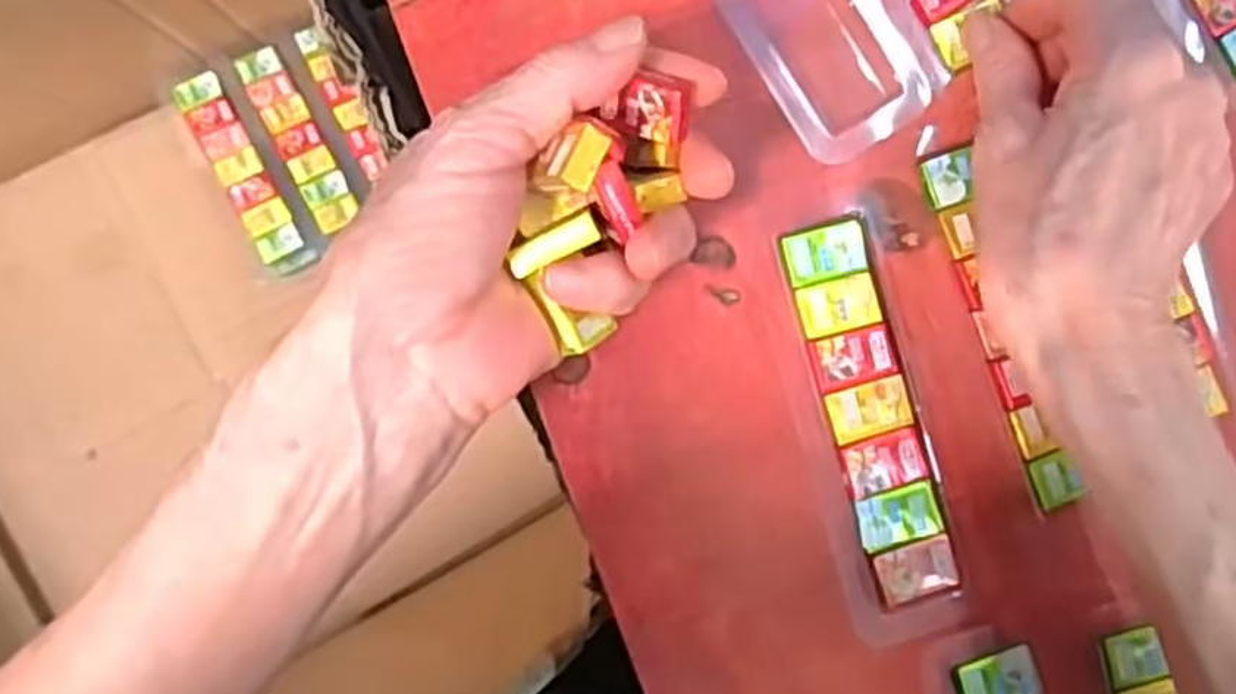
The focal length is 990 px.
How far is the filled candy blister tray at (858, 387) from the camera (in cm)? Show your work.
Edges: (820, 224), (923, 602)
Real size: about 12.3 cm
Size in pixels = sqrt((923 - 820)^2 + (602 - 224)^2) = 392 px
Depth = focal length * real size / size in pixels = 990 * 12.3 / 392 = 31.1 cm
